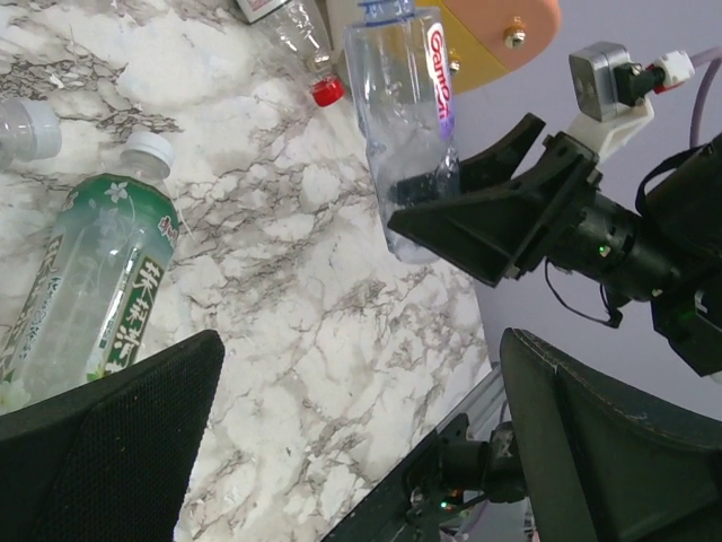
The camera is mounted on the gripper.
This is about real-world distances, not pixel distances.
how far between the spot at <168, 191> and the spot at <137, 481>
Answer:
roughly 31.2 cm
how far between the spot at <311, 64> and the spot at <381, 295>
Answer:
roughly 27.4 cm
how far between the spot at <167, 47> and the spot at <371, 29>
Answer:
roughly 21.9 cm
How far away does the spot at <381, 295> sit from the point where this was shot?
Answer:
Close to 60.5 cm.
